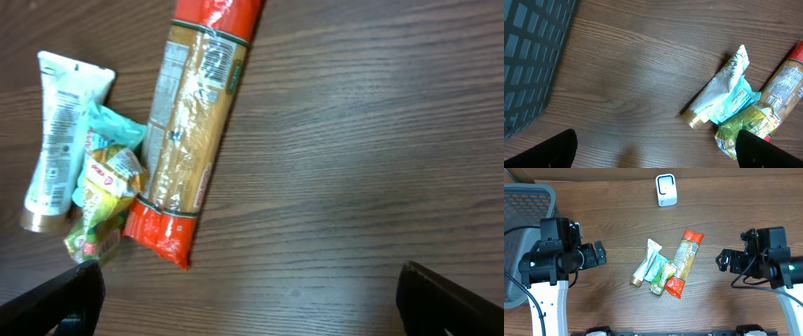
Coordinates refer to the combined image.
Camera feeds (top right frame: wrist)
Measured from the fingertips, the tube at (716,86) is 28.6 cm away.
